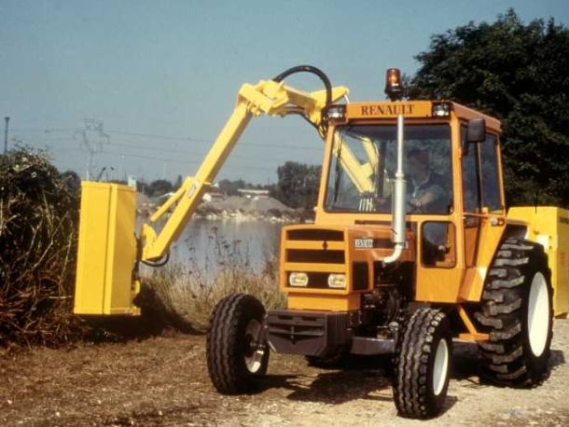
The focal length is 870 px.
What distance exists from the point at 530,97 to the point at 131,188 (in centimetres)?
1308

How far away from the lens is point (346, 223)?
26.6 feet

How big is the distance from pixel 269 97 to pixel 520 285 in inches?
153

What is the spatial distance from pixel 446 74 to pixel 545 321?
1358 centimetres

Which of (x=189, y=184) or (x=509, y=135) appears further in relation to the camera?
(x=509, y=135)

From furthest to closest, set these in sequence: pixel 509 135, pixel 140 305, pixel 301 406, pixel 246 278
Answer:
pixel 509 135 > pixel 246 278 > pixel 140 305 > pixel 301 406

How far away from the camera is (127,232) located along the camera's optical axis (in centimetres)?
943

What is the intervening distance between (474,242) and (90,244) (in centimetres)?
396

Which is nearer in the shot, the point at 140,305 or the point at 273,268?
the point at 140,305

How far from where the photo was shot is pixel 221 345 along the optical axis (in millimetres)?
7270

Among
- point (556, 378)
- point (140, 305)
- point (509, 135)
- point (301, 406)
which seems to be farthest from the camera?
point (509, 135)

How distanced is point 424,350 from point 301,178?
32.6 meters

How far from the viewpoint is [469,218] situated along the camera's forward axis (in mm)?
7957

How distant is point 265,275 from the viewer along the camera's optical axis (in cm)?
1337

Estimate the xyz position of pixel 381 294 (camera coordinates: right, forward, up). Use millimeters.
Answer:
(844, 7562, -705)

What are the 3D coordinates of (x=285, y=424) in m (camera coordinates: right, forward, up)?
(0.01, 6.57, -1.60)

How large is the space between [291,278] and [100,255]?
9.04 feet

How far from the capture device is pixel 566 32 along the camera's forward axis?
866 inches

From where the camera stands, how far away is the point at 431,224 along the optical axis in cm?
778

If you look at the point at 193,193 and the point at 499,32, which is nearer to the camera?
the point at 193,193

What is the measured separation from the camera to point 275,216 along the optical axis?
28.7 metres

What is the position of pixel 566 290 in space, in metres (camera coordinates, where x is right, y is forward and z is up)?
(3.20, 9.80, -0.87)

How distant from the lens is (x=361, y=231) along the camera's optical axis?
7277 millimetres
